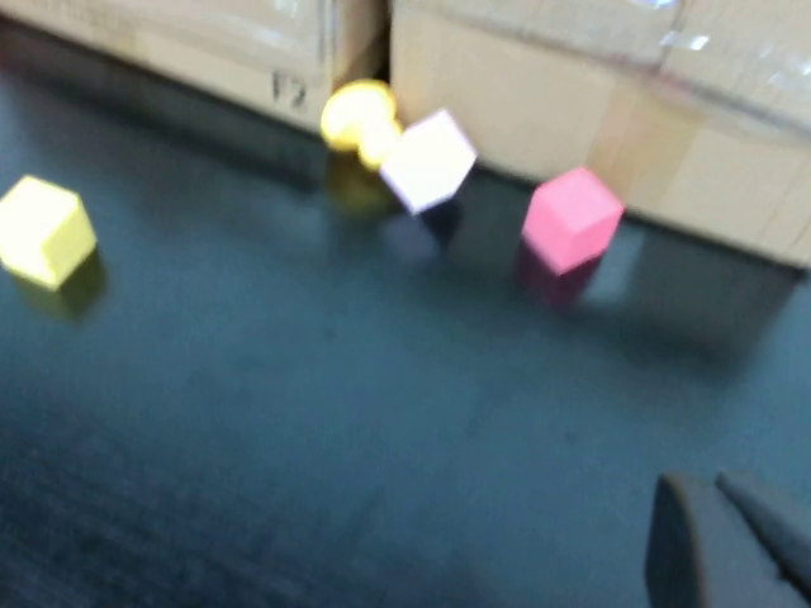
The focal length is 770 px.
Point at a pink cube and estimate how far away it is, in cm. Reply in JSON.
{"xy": [572, 215], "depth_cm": 42.6}
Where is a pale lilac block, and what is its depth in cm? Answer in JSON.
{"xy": [427, 160], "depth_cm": 46.4}
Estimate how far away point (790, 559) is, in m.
0.093
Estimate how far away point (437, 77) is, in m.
0.456
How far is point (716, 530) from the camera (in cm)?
9.5
